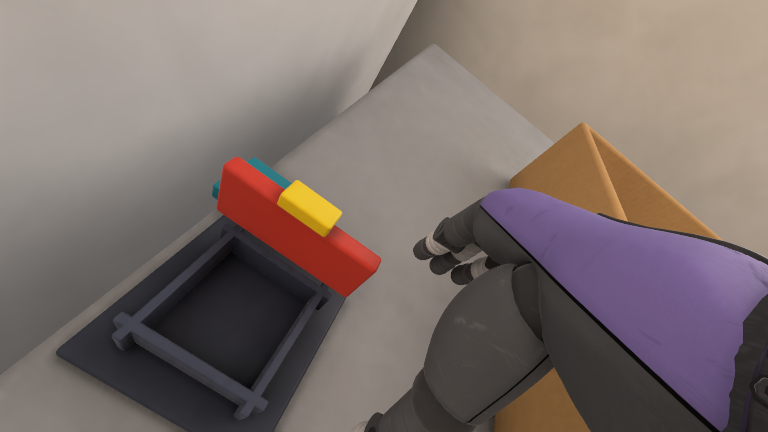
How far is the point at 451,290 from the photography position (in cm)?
34.4

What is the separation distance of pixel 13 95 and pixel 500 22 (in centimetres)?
142.8

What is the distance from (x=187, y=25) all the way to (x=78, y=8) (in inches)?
4.15

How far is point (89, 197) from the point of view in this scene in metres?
0.349

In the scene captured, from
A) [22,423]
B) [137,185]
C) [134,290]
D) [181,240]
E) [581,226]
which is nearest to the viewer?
[581,226]

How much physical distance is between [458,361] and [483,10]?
1477 mm

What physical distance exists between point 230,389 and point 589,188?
421 millimetres

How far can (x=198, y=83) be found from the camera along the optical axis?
0.386m

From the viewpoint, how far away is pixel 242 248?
0.735 feet

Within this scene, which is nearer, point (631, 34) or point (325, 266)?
point (325, 266)

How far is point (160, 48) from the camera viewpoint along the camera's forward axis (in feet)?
1.004

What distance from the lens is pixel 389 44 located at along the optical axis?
1155mm

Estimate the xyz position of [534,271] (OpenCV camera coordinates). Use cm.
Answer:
(4.0, 1.5, 7.6)

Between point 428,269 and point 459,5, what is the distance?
1308 millimetres

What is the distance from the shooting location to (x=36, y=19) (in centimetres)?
20.8

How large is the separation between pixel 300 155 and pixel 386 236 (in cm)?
14.0

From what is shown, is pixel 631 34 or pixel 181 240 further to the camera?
pixel 631 34

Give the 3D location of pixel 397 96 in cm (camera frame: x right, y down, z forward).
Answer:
(2.6, -22.9, 55.5)

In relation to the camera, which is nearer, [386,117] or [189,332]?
[189,332]

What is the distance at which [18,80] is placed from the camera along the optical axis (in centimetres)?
22.1

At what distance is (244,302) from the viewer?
0.219 m

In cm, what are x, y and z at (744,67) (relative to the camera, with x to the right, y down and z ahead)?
(128.9, -53.1, 103.7)

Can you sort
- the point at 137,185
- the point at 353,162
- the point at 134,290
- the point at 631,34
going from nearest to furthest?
the point at 134,290 → the point at 353,162 → the point at 137,185 → the point at 631,34
